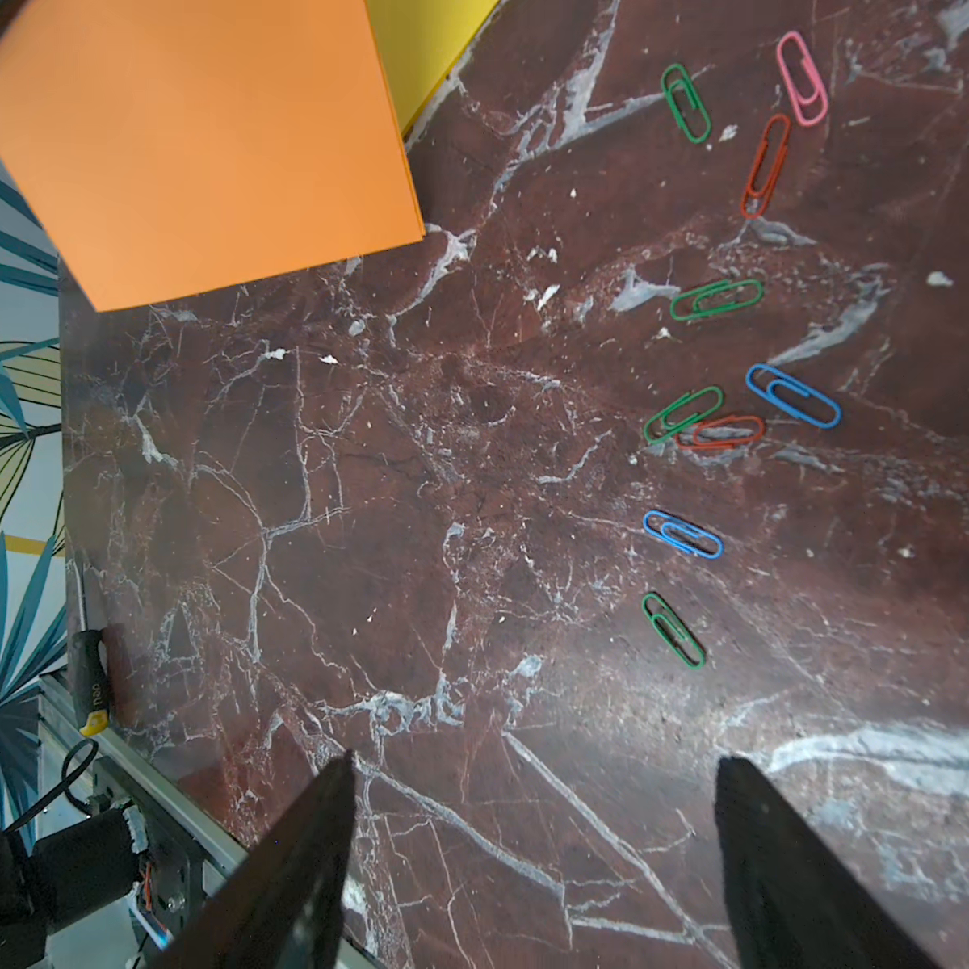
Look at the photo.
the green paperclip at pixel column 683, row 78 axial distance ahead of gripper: 15.4 centimeters
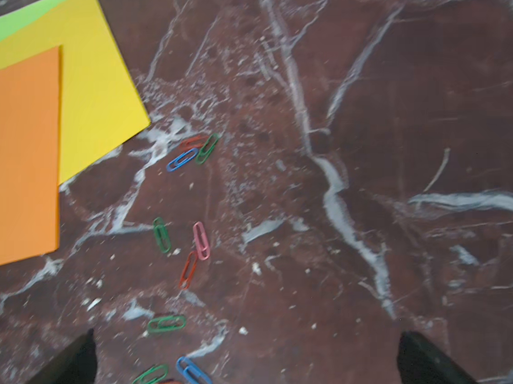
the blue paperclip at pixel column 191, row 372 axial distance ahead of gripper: 7.2 centimeters
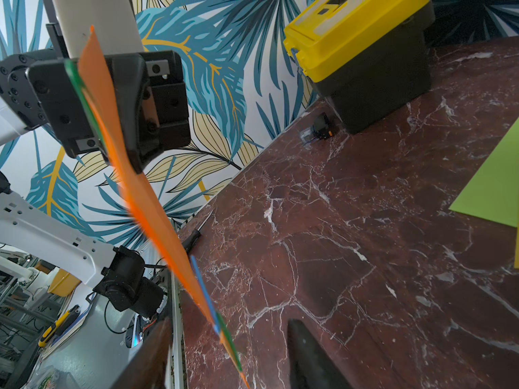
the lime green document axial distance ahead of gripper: 16.2 centimeters
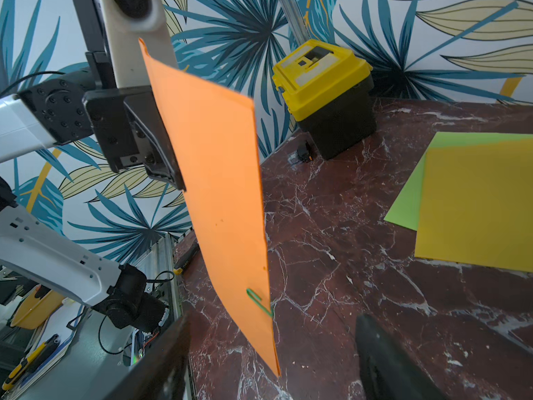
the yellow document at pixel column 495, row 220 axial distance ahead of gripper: 20.1 centimeters
